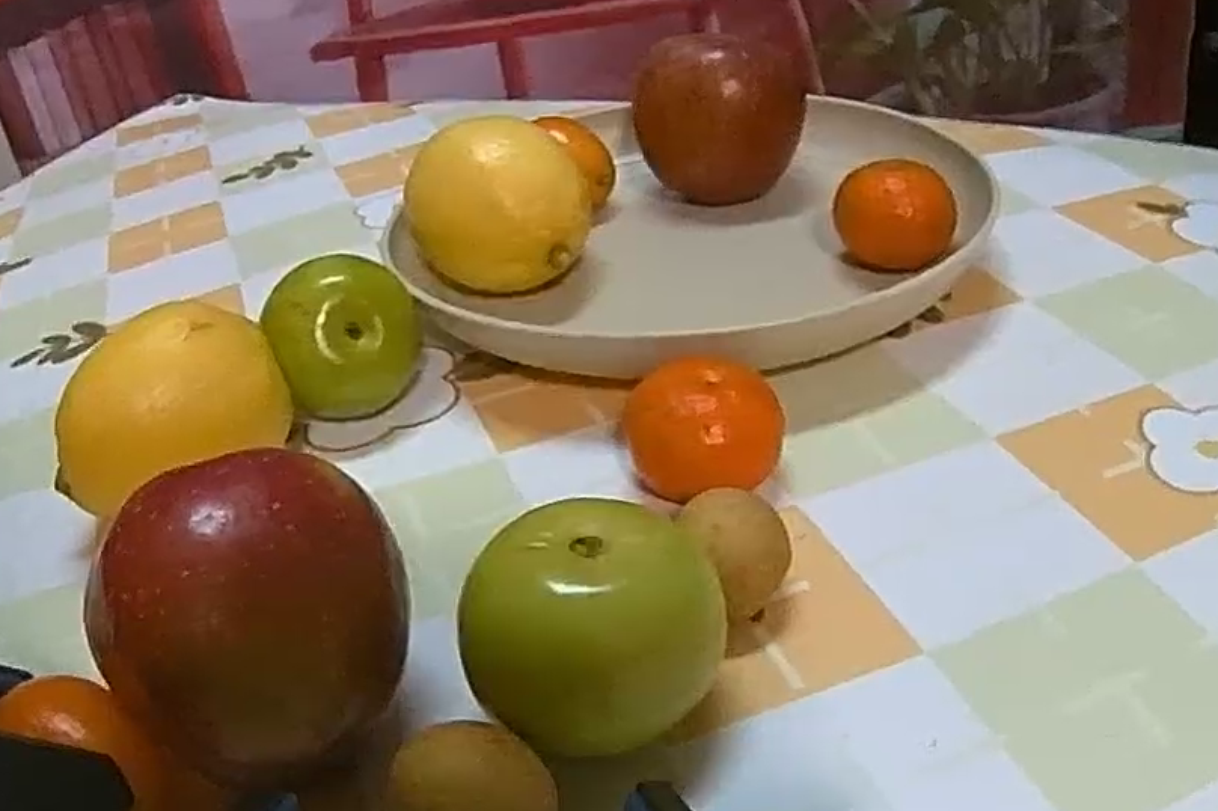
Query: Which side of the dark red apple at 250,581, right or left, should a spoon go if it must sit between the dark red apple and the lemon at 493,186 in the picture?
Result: right
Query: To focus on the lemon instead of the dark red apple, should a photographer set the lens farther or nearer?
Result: farther
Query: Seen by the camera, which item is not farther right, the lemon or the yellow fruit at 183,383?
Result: the yellow fruit
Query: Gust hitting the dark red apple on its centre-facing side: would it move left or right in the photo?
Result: left
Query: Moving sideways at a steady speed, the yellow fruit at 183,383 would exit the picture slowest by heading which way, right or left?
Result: right
